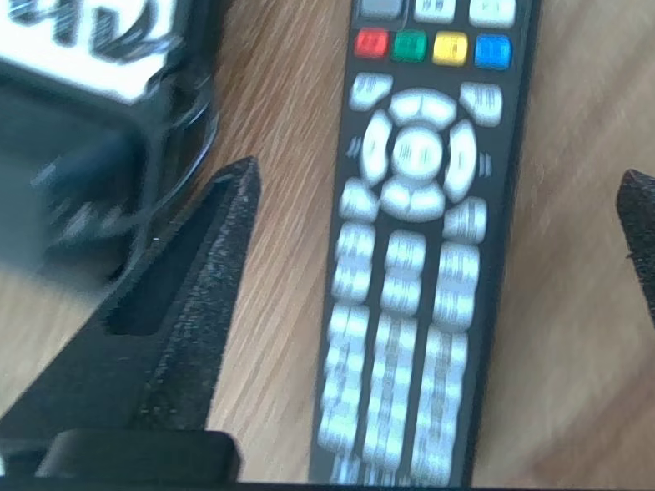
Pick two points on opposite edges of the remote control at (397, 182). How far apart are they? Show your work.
Real span: about 5.1 cm
Edge pixels: (336, 176), (511, 194)
Span in the image = sqrt((511 - 336)^2 + (194 - 176)^2) = 176 px
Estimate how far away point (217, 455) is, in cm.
6.1
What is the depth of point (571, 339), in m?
0.170
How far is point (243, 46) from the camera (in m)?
0.189
